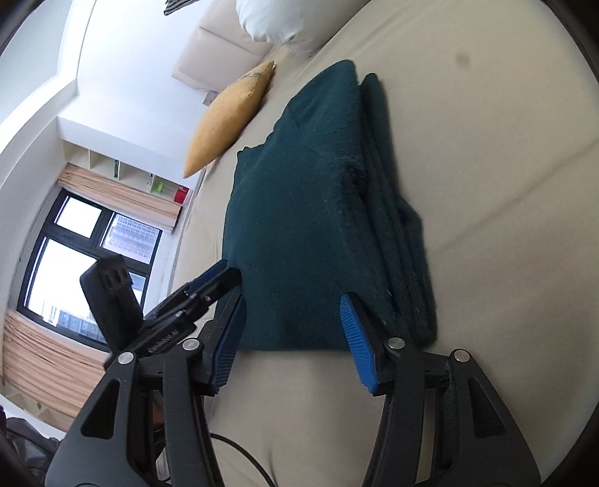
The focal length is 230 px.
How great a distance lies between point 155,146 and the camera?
2104 mm

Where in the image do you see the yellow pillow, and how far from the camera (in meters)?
[228, 124], 0.597 meters

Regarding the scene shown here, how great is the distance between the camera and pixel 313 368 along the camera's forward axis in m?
0.14

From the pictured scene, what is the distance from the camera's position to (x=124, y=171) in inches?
92.73

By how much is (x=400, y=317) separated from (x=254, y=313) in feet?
0.44

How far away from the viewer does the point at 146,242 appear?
8.816ft

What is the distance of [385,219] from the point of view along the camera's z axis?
12.2cm

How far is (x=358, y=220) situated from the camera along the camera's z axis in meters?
0.13

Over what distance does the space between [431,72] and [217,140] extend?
64.3cm

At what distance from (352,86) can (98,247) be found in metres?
3.27

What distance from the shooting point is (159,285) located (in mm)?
2479

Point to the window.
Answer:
(86,244)

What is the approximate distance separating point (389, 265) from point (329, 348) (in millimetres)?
67

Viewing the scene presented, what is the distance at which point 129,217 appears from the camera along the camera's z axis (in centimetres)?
250.3

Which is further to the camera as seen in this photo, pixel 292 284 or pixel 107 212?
pixel 107 212

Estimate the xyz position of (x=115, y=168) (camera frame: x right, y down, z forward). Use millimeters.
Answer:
(-2351, -990, 2237)

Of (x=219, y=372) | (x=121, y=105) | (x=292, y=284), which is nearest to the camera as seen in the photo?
(x=219, y=372)

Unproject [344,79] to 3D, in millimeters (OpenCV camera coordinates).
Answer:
(50, -160, 180)

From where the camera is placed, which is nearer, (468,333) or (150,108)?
(468,333)
